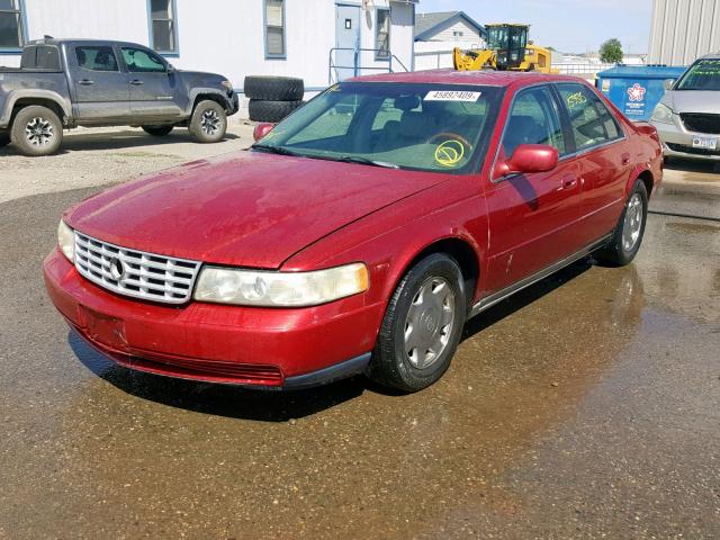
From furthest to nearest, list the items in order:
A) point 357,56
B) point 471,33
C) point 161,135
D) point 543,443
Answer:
point 471,33, point 357,56, point 161,135, point 543,443

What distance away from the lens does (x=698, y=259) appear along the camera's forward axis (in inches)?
254

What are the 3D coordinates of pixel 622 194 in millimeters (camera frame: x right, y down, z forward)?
(1966, -568, 5535)

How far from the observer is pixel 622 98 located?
15.1 meters

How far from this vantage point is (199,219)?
10.9 ft

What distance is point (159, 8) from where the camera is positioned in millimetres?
16953

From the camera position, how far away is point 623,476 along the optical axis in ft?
9.94

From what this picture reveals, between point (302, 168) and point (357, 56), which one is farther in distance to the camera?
point (357, 56)

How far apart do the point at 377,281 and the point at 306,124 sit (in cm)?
194

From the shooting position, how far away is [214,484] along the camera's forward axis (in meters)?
2.95

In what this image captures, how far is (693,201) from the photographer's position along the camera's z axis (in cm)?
915

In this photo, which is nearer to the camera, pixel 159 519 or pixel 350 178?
pixel 159 519

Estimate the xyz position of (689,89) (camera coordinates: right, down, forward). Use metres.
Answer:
(5.27, -2.89, 11.84)

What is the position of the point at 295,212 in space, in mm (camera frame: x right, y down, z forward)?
(-295, -265, 3377)

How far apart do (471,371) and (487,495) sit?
1.20 metres

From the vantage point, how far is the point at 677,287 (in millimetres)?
5617

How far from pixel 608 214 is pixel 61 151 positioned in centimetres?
1048

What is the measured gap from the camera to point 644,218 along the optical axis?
6.21 metres

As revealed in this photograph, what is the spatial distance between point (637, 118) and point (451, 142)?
12462 mm

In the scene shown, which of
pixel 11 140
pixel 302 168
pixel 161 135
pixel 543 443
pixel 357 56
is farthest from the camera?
pixel 357 56

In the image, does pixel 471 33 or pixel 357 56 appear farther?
pixel 471 33

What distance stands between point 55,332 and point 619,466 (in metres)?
3.31

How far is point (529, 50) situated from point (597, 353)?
27.9 metres
